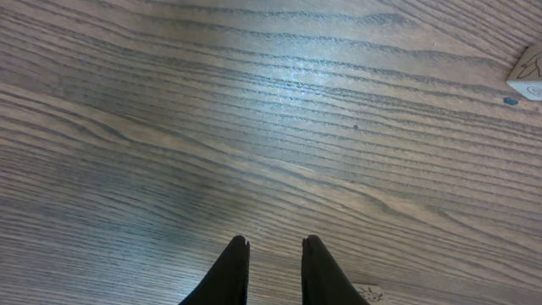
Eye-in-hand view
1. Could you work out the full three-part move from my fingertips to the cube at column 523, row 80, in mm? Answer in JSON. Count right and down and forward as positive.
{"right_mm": 181, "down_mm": -33, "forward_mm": 128}
